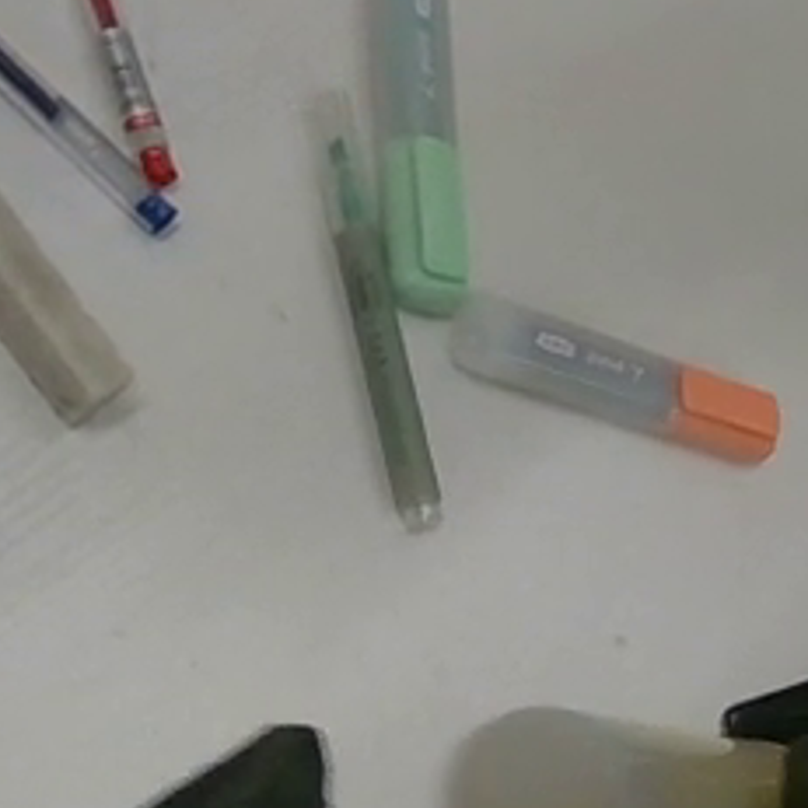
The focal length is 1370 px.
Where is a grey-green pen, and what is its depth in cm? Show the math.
Position in the image: (355, 232)
Opposite edges: (325, 94), (423, 531)
Apparent span = sqrt((423 - 325)^2 + (531 - 94)^2) = 448 px
Real span: about 12.3 cm
Distance from the camera = focal length * real span / apparent span = 1370 * 12.3 / 448 = 37.6 cm
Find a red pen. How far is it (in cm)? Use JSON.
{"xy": [145, 124], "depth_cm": 32.6}
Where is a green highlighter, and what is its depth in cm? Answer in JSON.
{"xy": [424, 204], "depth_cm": 36.5}
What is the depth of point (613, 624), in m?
0.394
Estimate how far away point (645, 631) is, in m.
0.402
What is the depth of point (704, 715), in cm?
40.9
